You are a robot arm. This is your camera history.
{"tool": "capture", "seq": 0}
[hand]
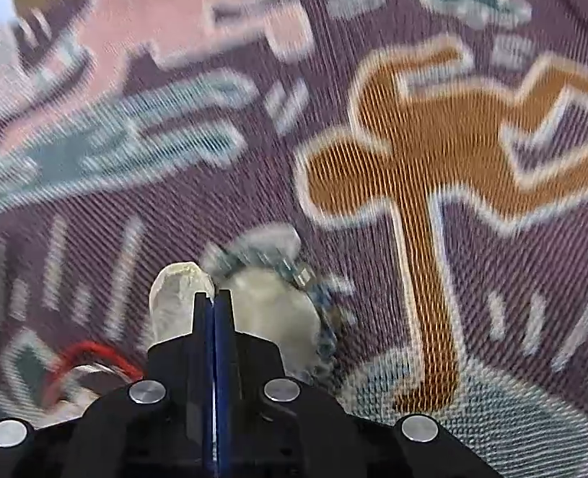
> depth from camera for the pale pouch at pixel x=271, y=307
16.3 centimeters
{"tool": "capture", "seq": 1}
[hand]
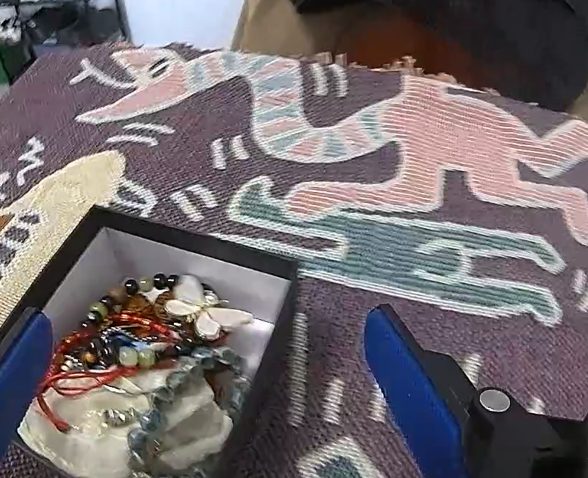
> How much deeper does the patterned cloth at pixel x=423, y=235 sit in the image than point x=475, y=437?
19.6 centimeters
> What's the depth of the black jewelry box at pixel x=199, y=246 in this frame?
19.6 centimeters
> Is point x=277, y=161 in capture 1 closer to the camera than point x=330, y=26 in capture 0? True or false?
false
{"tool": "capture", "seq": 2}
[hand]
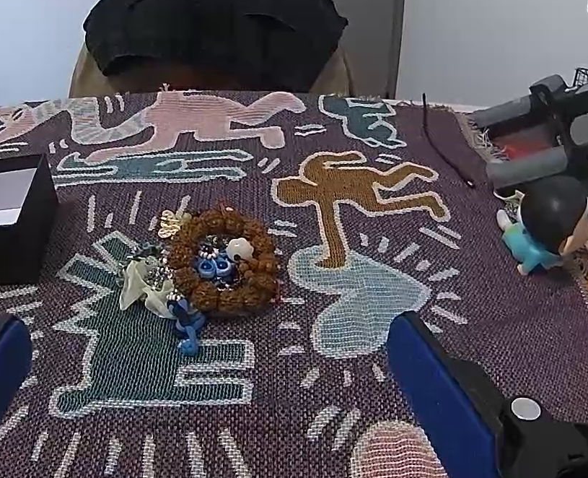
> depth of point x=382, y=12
170.5 centimeters
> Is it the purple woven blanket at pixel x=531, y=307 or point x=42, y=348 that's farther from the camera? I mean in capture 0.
point x=42, y=348
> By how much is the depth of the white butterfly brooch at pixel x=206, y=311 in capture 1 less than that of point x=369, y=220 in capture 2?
21.0 centimeters
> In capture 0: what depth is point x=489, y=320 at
16.5 centimeters
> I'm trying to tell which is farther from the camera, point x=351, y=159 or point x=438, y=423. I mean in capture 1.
point x=351, y=159
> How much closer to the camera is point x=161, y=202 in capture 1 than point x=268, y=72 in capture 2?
44.4 centimeters
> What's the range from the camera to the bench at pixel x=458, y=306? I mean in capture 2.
33.2 centimeters
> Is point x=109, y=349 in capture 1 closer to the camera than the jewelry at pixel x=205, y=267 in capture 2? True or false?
true
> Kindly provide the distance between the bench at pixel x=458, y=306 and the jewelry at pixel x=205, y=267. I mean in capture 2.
19.8 centimeters
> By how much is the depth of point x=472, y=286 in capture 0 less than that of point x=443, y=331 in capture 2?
13.8 centimeters
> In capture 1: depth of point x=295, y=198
28.7 centimeters
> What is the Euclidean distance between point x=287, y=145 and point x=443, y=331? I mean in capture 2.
29.5 centimeters
